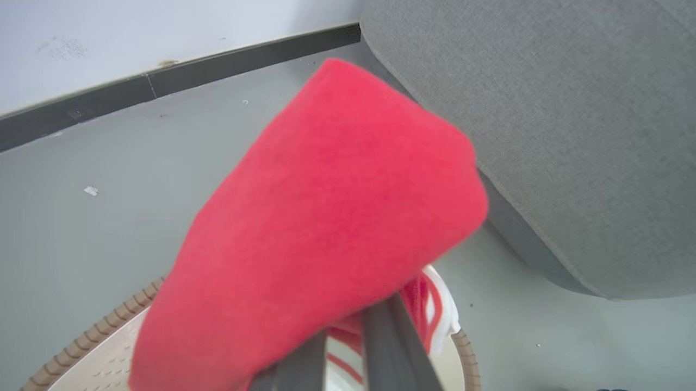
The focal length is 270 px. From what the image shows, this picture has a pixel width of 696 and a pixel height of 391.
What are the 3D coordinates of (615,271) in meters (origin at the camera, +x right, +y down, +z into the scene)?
(0.300, 0.093, 0.280)

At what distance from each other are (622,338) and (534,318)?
0.236 meters

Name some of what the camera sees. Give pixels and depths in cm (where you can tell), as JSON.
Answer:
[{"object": "basket", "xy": [92, 332]}, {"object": "seat", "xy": [543, 108], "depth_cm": 26.5}, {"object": "red garment", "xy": [326, 217]}]

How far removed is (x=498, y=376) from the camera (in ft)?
1.193

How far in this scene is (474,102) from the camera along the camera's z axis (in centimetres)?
31.4

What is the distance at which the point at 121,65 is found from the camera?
13.30 inches

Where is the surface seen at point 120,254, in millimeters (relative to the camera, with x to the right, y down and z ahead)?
(-256, 74, 285)

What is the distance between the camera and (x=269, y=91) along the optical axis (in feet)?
1.505

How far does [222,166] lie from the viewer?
369 mm

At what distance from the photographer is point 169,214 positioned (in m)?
0.320

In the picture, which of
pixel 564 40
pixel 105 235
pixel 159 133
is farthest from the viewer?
pixel 159 133

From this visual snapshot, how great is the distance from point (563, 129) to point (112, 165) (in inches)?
20.54

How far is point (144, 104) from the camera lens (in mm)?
370

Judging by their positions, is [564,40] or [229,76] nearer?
[564,40]

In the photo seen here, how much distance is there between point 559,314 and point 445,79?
454 millimetres

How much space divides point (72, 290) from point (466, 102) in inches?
19.14

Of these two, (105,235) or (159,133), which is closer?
(105,235)

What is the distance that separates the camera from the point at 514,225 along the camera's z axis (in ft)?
1.154
